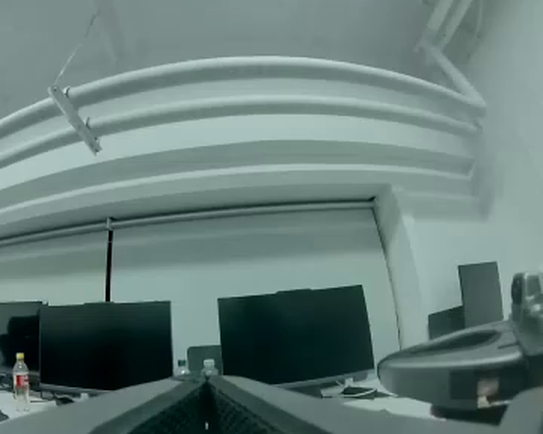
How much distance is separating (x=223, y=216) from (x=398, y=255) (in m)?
1.087

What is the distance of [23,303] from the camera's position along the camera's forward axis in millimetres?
539

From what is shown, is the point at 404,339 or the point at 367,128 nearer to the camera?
the point at 404,339

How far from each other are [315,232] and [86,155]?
142.9cm

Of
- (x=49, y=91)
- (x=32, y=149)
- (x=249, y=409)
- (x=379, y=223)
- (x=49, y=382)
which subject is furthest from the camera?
(x=379, y=223)

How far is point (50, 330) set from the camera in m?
0.479

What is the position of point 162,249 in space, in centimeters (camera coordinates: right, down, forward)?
(-62.0, 17.2, 119.0)

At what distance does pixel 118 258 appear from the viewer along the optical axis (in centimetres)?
111.1

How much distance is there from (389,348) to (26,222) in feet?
7.894

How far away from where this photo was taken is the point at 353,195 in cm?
152.6

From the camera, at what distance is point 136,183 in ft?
3.693

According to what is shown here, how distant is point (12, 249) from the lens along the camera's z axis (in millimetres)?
945

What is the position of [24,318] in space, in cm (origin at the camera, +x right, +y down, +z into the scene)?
(-99.7, 37.7, 51.4)

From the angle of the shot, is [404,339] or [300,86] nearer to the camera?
[404,339]

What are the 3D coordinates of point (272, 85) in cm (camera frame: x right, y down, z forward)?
(3.6, -80.4, 137.7)

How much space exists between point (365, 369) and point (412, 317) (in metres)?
0.707

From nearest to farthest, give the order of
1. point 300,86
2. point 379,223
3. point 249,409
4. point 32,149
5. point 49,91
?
1. point 249,409
2. point 49,91
3. point 32,149
4. point 300,86
5. point 379,223

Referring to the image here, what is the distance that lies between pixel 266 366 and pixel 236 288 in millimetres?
589

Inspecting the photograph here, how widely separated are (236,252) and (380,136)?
3.855 feet

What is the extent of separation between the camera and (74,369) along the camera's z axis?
0.447 metres

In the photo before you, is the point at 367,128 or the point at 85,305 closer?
the point at 85,305

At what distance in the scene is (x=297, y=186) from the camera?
4.362ft

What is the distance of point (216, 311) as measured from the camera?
1104 mm
